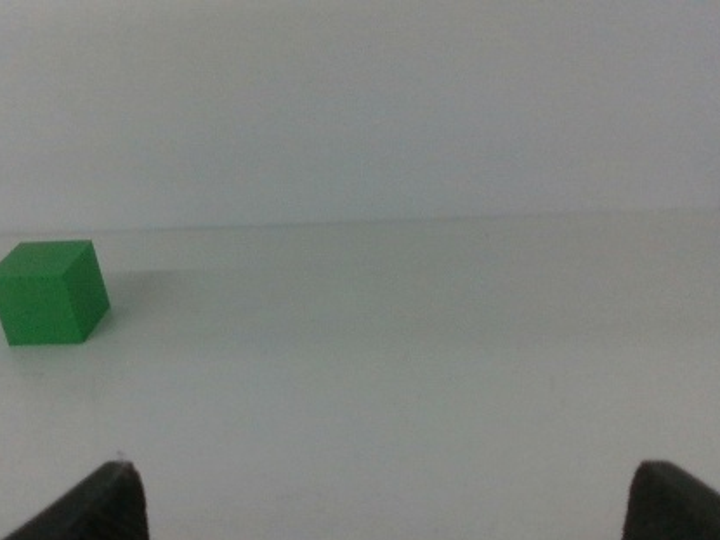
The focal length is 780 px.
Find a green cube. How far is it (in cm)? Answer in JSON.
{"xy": [44, 283], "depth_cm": 47.9}
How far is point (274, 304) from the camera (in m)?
0.537
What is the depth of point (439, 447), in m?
0.389
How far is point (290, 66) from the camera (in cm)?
58.6
